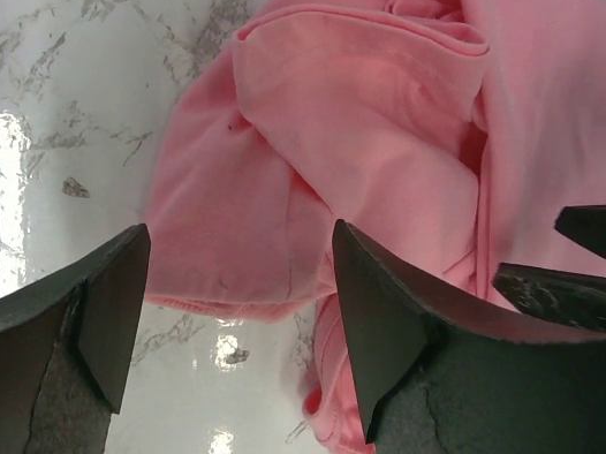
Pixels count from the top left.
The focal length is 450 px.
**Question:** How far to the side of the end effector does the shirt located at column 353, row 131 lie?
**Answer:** It's 4.3 centimetres to the right.

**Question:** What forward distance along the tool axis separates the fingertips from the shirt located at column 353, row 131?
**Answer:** Roughly 4.1 centimetres.

